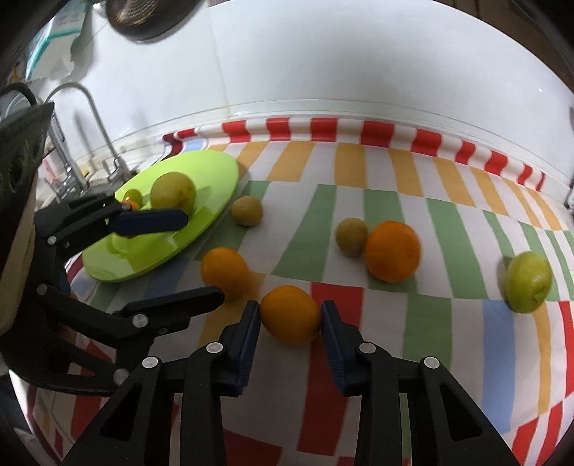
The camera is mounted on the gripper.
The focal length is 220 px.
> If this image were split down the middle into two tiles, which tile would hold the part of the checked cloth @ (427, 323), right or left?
right
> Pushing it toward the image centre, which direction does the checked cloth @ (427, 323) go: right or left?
left
